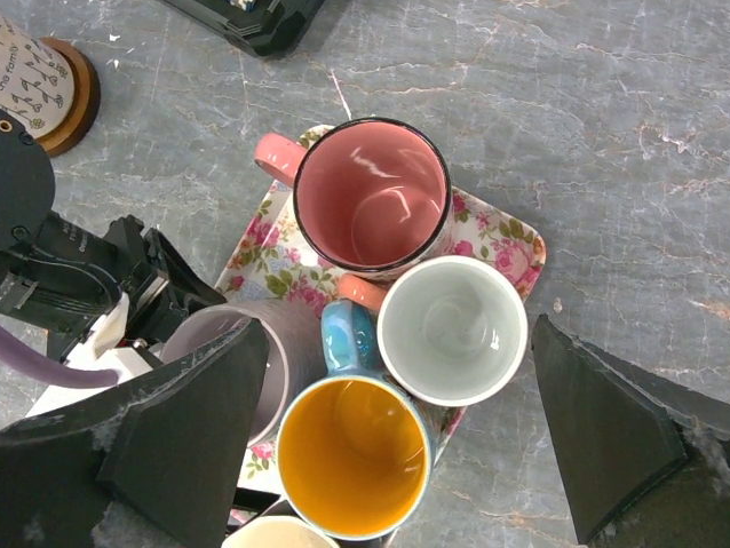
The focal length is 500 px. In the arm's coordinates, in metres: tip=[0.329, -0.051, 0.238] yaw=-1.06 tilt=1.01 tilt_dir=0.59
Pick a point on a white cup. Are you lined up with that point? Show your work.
White cup: at (451, 307)
Where the gripper would land if it went straight down: (437, 333)
Gap right in the image: about 0.011 m
Gap up in the image: about 0.019 m
Image right, in the arm's axes = (cos(yaw), sin(yaw)) = (cos(-1.06), sin(-1.06)) = (0.489, -0.872)
Image up, in the arm's axes = (-sin(yaw), cos(yaw)) = (0.872, 0.489)
Move = gap right * image right + gap up * image up = 0.011 * (0.489, -0.872) + 0.019 * (0.872, 0.489) = (0.022, 0.000) m
Goal = tip + move = (0.329, -0.051) + (0.022, 0.000) = (0.351, -0.051) m
Distance to move = sqrt(0.022^2 + 0.000^2) = 0.022 m
Lined up (within 0.02 m)? 0.022 >= 0.02, so no
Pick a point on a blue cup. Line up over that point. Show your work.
Blue cup: at (357, 434)
Where the gripper would land if it went straight down: (437, 333)
Gap right in the image: about -0.056 m
Gap up in the image: about -0.072 m
Image right, in the arm's axes = (cos(yaw), sin(yaw)) = (cos(-1.06), sin(-1.06)) = (0.489, -0.872)
Image up, in the arm's axes = (-sin(yaw), cos(yaw)) = (0.872, 0.489)
Move = gap right * image right + gap up * image up = -0.056 * (0.489, -0.872) + (-0.072) * (0.872, 0.489) = (-0.090, 0.014) m
Goal = tip + move = (0.329, -0.051) + (-0.090, 0.014) = (0.239, -0.037) m
Distance to move = sqrt((-0.090)^2 + 0.014^2) = 0.091 m
Lined up to begin with (within 0.02 m)? 0.091 >= 0.02, so no
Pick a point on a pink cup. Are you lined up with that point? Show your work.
Pink cup: at (367, 181)
Where the gripper would land if it went straight down: (437, 333)
Gap right in the image: about -0.047 m
Gap up in the image: about 0.108 m
Image right, in the arm's axes = (cos(yaw), sin(yaw)) = (cos(-1.06), sin(-1.06)) = (0.489, -0.872)
Image up, in the arm's axes = (-sin(yaw), cos(yaw)) = (0.872, 0.489)
Move = gap right * image right + gap up * image up = -0.047 * (0.489, -0.872) + 0.108 * (0.872, 0.489) = (0.071, 0.094) m
Goal = tip + move = (0.329, -0.051) + (0.071, 0.094) = (0.400, 0.043) m
Distance to move = sqrt(0.071^2 + 0.094^2) = 0.118 m
Lined up (within 0.02 m)? 0.118 >= 0.02, so no
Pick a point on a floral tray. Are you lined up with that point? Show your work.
Floral tray: at (276, 268)
Where the gripper would land if it went straight down: (437, 333)
Gap right in the image: about -0.129 m
Gap up in the image: about 0.052 m
Image right, in the arm's axes = (cos(yaw), sin(yaw)) = (cos(-1.06), sin(-1.06)) = (0.489, -0.872)
Image up, in the arm's axes = (-sin(yaw), cos(yaw)) = (0.872, 0.489)
Move = gap right * image right + gap up * image up = -0.129 * (0.489, -0.872) + 0.052 * (0.872, 0.489) = (-0.018, 0.138) m
Goal = tip + move = (0.329, -0.051) + (-0.018, 0.138) = (0.311, 0.087) m
Distance to move = sqrt((-0.018)^2 + 0.138^2) = 0.139 m
Lined up (within 0.02 m)? 0.139 >= 0.02, so no
